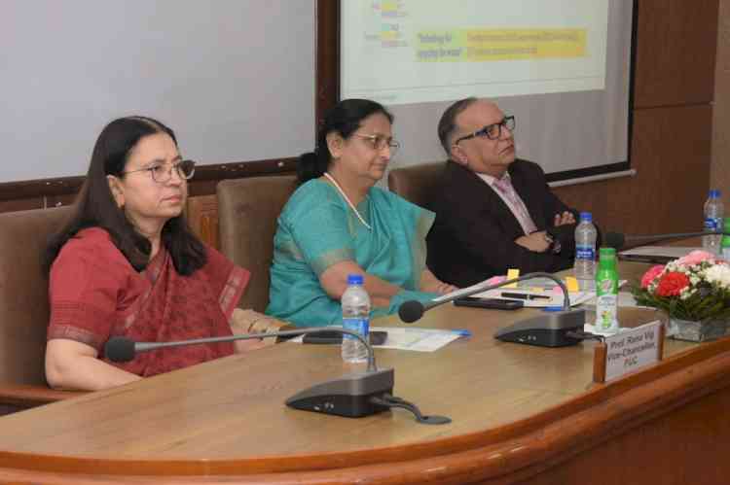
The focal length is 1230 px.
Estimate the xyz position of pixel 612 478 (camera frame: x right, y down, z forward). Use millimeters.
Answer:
(451, 430, 2242)

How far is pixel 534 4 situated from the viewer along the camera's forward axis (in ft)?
17.6

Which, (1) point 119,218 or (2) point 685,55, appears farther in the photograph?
(2) point 685,55

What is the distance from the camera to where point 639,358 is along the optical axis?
2.36 m

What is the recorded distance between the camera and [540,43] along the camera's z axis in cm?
542

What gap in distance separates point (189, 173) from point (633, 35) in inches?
148

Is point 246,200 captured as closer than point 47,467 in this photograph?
No

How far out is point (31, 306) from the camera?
2.72 m

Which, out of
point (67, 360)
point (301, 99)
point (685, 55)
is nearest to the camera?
point (67, 360)

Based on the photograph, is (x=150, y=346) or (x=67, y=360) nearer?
(x=150, y=346)

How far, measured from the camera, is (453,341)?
265cm

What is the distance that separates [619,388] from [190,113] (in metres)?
1.94

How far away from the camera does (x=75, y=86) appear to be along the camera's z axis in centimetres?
342

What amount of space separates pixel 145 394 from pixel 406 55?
268cm

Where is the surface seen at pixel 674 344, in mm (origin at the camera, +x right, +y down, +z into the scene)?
(658, 218, 2625)

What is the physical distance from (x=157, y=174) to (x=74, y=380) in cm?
54

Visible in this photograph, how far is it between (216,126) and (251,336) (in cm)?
190

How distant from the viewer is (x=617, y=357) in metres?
2.28

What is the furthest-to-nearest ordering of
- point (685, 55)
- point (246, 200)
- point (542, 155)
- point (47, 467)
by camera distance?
point (685, 55)
point (542, 155)
point (246, 200)
point (47, 467)

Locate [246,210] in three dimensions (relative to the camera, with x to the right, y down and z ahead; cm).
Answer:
(-34, -9, 349)

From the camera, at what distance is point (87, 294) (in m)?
2.65

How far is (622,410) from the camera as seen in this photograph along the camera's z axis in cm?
219

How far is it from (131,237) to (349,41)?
1759mm
